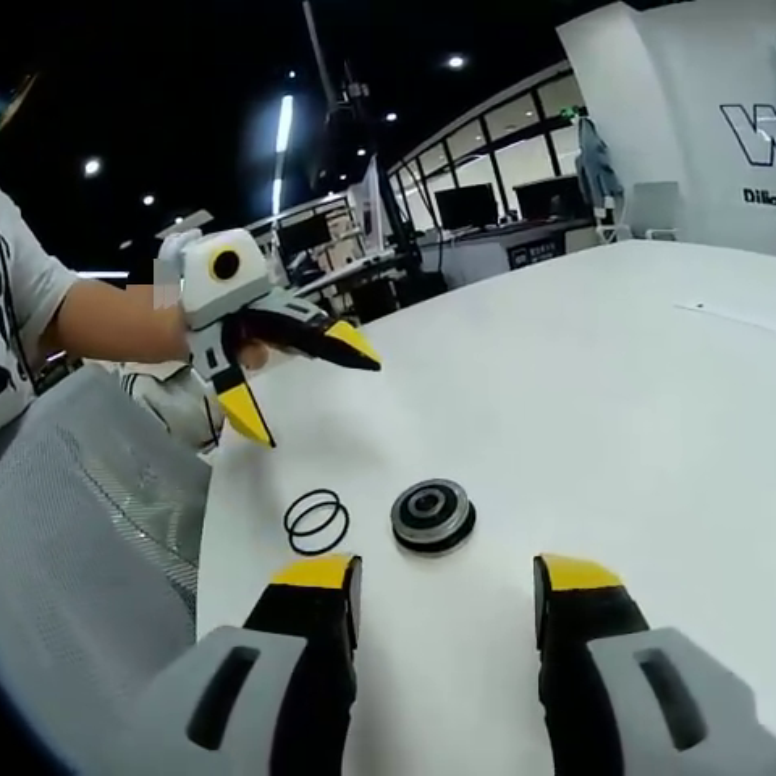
Input: Width across the wheel, please. (in metres) Format: JSON
Output: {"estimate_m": 0.042}
Input: Range to the wheel in metres? Format: JSON
Output: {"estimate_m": 0.162}
